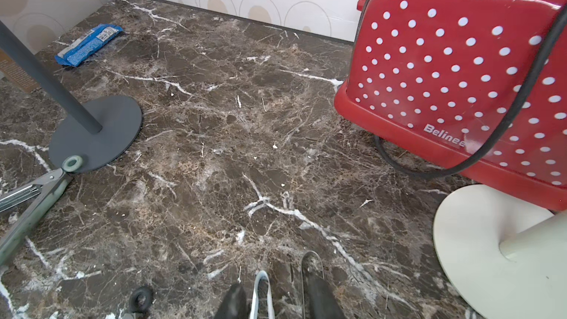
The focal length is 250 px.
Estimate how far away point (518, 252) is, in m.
0.237
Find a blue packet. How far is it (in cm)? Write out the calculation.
Location: (97, 36)
Edges: (60, 64), (113, 25)
Size in the image = √((113 - 60)² + (64 - 25)²) = 66 px
Real size ≈ 12.5 cm
Depth = focal length · real size / size in the image = 250 · 12.5 / 66 = 47.3 cm
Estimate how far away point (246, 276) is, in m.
0.263
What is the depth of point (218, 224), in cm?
29.5
